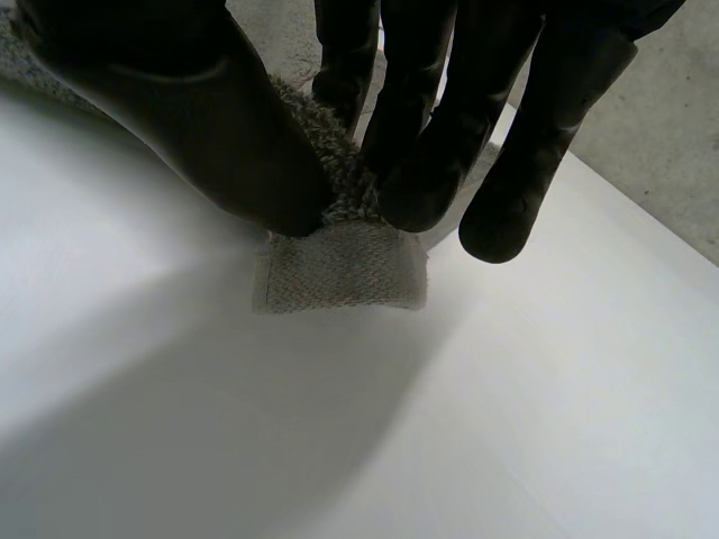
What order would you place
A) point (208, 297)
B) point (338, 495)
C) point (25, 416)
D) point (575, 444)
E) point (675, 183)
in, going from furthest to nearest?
point (675, 183) → point (575, 444) → point (208, 297) → point (338, 495) → point (25, 416)

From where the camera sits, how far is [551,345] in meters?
0.228

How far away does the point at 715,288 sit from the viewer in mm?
471

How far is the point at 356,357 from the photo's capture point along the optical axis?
162 millimetres

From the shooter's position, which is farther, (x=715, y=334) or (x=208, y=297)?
(x=715, y=334)

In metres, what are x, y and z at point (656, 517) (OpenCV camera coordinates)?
(0.123, 0.103, 0.179)

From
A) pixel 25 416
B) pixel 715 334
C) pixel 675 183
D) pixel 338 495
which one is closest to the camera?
pixel 25 416

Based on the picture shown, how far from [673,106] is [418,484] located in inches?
23.09

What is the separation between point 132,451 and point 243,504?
1.24 inches

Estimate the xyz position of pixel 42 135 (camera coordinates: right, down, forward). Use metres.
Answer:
(-0.120, -0.050, 0.168)

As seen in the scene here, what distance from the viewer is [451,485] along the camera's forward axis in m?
0.145

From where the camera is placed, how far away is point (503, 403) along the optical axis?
0.182 m

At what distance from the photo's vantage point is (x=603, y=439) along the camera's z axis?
19.6 centimetres

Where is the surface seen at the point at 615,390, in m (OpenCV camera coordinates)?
(0.134, 0.064, 0.227)

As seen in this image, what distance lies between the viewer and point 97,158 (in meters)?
0.172

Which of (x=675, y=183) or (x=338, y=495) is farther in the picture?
(x=675, y=183)

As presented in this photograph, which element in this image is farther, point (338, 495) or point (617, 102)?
point (617, 102)

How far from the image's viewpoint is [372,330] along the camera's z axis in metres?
0.175

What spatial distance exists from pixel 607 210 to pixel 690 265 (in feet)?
0.388

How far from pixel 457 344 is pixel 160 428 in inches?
4.90

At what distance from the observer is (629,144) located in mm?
560

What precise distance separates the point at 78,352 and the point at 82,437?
0.024m
